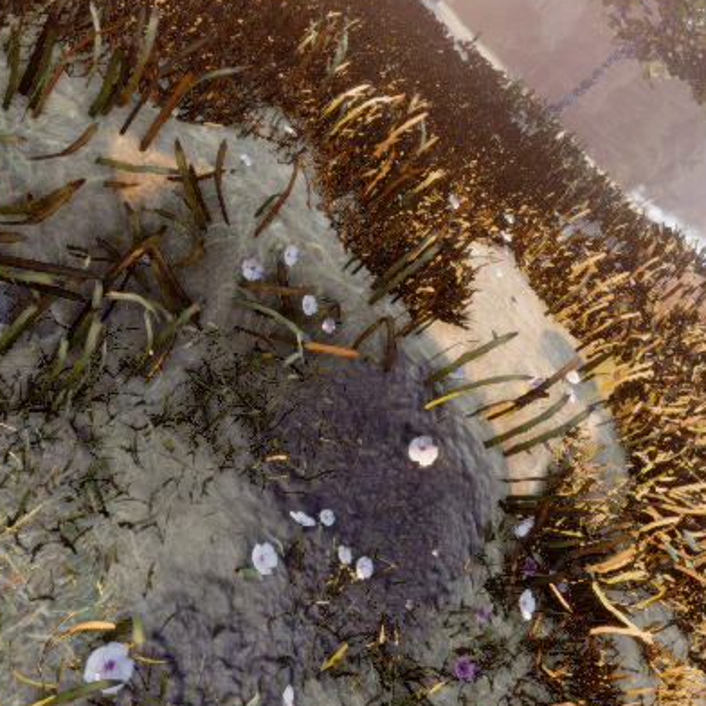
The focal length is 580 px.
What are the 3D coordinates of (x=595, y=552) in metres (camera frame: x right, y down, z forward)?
(2.58, 2.10, 6.28)

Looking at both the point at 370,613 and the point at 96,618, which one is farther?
the point at 370,613

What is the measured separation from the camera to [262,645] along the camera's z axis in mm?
4379

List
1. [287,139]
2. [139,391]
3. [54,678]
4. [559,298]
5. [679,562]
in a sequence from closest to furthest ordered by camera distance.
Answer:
1. [54,678]
2. [139,391]
3. [287,139]
4. [679,562]
5. [559,298]

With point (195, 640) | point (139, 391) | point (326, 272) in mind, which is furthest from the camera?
point (326, 272)

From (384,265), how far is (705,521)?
23.3 feet

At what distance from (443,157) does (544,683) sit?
27.9 feet

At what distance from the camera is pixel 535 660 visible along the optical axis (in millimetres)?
5702

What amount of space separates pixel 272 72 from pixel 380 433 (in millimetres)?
5201

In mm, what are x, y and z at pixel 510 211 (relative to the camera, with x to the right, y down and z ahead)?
(3192, -2892, 11566)

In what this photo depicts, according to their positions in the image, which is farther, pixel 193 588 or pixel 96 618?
pixel 193 588

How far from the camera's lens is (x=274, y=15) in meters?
9.10

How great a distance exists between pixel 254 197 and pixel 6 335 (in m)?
2.78

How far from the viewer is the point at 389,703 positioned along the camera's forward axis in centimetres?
456

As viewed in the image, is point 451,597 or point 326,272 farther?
point 326,272

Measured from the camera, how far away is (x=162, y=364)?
16.9 feet

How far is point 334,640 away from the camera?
4875 millimetres

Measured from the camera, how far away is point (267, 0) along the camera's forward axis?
9.54 metres

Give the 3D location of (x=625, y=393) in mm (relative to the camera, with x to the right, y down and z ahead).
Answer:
(4427, 630, 9440)

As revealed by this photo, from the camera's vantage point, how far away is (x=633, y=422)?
890 cm

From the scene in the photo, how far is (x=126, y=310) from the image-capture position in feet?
17.4

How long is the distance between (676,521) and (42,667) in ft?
26.2

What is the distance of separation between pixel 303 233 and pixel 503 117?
623 inches
